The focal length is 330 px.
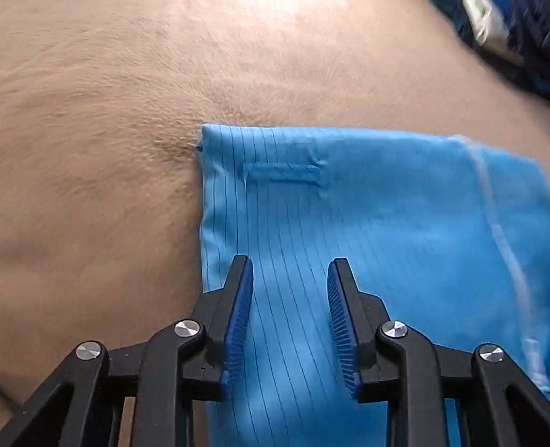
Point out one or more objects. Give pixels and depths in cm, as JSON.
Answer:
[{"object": "tan bed cover", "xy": [73, 104], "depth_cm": 16.5}, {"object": "bright blue garment", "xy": [369, 230], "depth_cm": 15.9}]

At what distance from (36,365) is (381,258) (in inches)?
6.63

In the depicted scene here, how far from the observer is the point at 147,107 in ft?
0.592

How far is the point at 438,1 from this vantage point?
0.467 metres

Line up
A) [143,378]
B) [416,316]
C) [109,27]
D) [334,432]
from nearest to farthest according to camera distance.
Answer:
[143,378] → [334,432] → [416,316] → [109,27]

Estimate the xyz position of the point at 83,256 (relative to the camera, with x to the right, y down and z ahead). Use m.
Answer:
(-0.089, 0.017, 0.134)

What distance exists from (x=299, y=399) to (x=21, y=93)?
234 mm

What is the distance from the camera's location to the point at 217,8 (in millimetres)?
251

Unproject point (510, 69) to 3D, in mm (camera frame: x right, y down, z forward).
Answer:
(383, -237, 388)

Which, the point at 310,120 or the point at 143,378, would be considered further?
the point at 310,120

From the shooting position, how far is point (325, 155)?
161 mm

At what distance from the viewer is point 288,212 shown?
15.4 centimetres

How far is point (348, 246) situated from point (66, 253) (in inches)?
5.25

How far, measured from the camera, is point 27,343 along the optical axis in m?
0.108

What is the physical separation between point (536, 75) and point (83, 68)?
597mm

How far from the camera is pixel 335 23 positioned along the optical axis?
11.78 inches

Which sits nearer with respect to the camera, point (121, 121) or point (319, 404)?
point (319, 404)

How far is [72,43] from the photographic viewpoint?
0.609 ft
